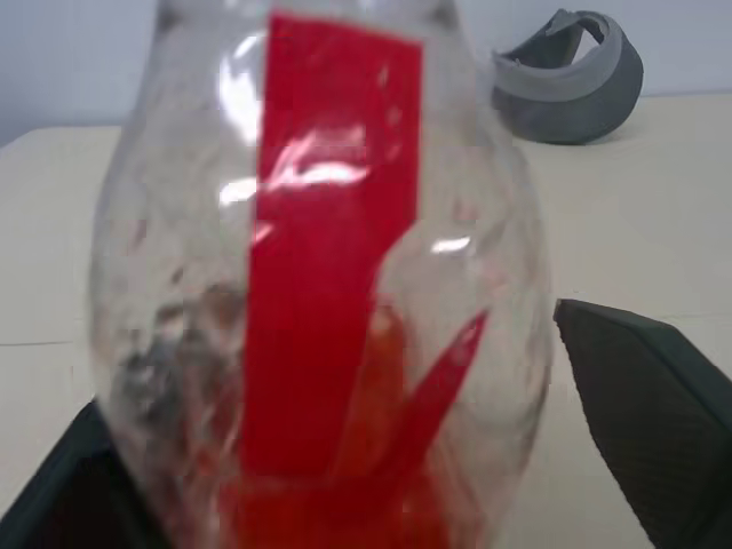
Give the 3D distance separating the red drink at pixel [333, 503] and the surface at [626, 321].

approx 5.9 cm

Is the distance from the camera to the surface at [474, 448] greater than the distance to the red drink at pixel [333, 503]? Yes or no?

yes

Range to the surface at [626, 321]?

It's 8.1 cm away.

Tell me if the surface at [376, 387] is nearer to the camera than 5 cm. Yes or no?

no

